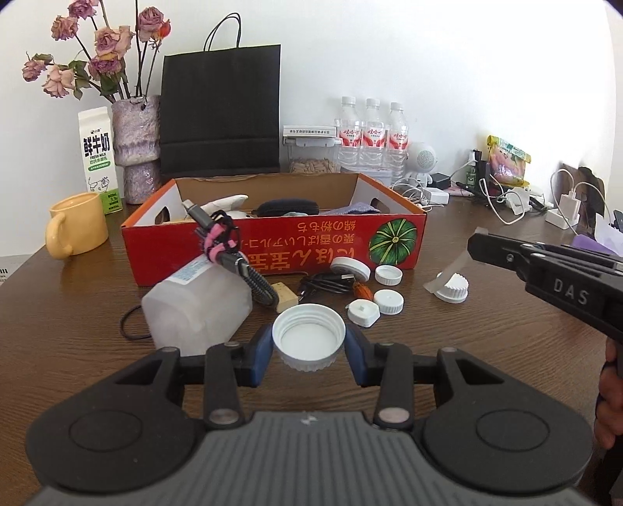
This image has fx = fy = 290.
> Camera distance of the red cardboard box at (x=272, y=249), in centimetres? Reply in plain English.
The distance from the camera to the red cardboard box at (x=272, y=249) is 28.9 centimetres.
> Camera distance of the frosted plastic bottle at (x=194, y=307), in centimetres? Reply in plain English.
The distance from the camera to the frosted plastic bottle at (x=194, y=307) is 16.5 centimetres.
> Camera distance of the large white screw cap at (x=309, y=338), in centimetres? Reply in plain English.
The distance from the camera to the large white screw cap at (x=309, y=338) is 13.1 centimetres.
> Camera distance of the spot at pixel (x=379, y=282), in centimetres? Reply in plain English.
The distance from the camera to the spot at pixel (x=379, y=282) is 30.9 centimetres.
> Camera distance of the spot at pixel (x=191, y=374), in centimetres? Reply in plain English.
The distance from the camera to the spot at pixel (x=191, y=374) is 9.2 centimetres.
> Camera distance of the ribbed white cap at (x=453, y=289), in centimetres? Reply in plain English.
The distance from the camera to the ribbed white cap at (x=453, y=289) is 27.2 centimetres.
